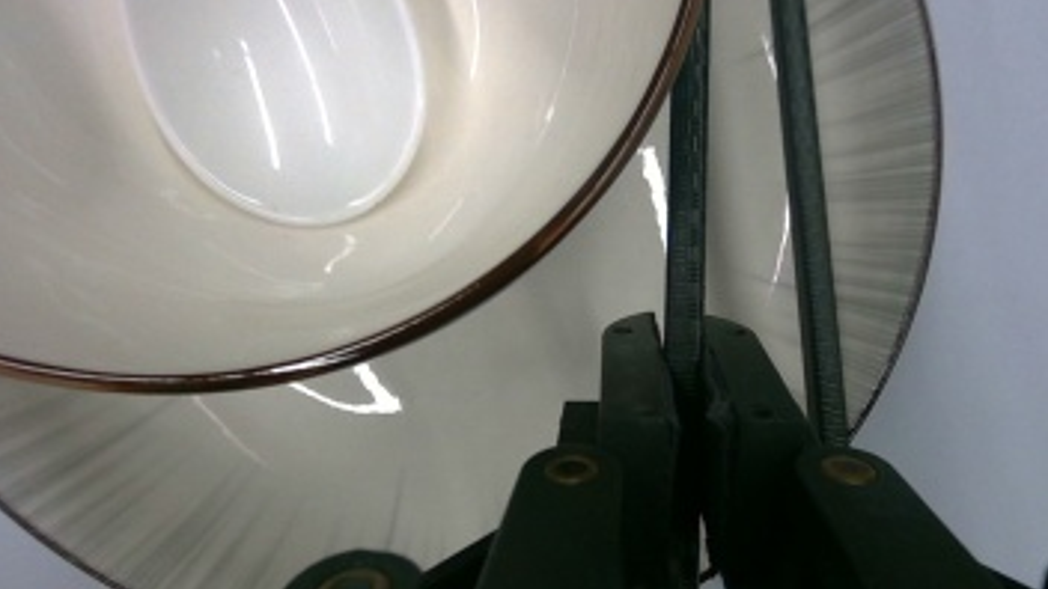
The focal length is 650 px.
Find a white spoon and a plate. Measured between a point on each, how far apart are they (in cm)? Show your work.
White spoon: pixel (278, 58), depth ~ 10.4 cm
Plate: pixel (192, 492), depth ~ 11.9 cm
Gap across the image ~ 7.8 cm
Depth gap = 11.9 - 10.4 = 1.5 cm
Total distance = sqrt(gap across the image**2 + depth gap**2) = sqrt(7.8**2 + 1.5**2) = 7.9 cm
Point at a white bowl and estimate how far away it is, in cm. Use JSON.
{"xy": [99, 200], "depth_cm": 10.1}
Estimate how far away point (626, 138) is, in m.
0.071
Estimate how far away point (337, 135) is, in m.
0.109
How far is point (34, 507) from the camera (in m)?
0.105
